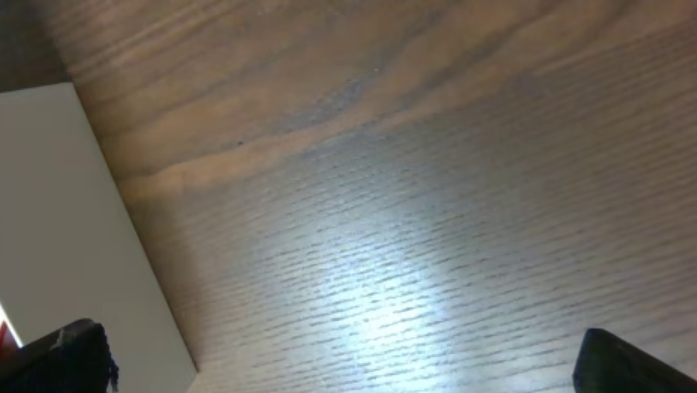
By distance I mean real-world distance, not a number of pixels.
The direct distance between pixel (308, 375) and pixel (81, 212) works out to 6 inches.
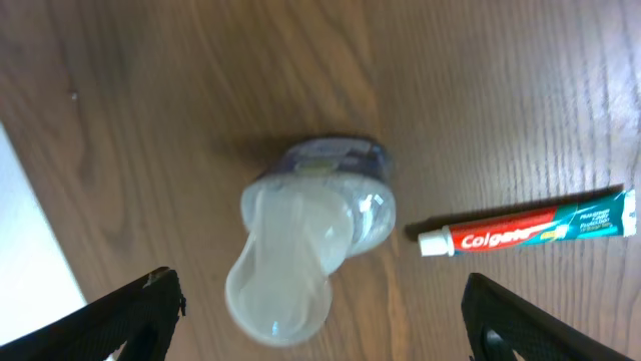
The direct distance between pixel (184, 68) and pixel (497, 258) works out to 11 inches.
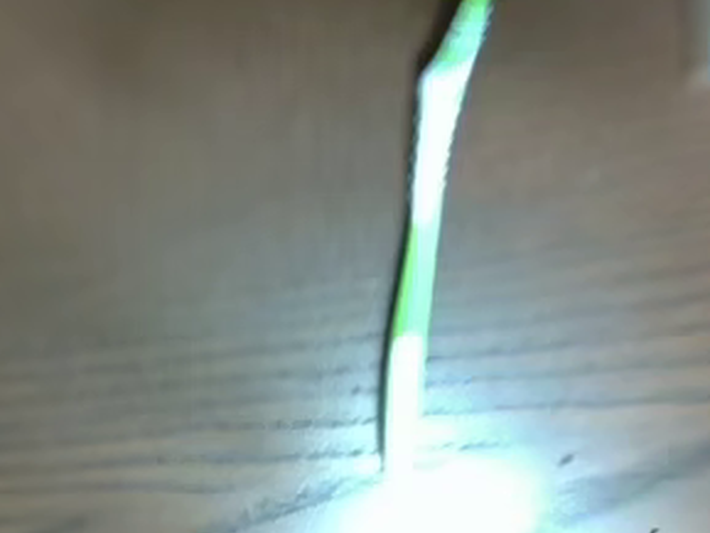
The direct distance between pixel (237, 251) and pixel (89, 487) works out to 3 inches.
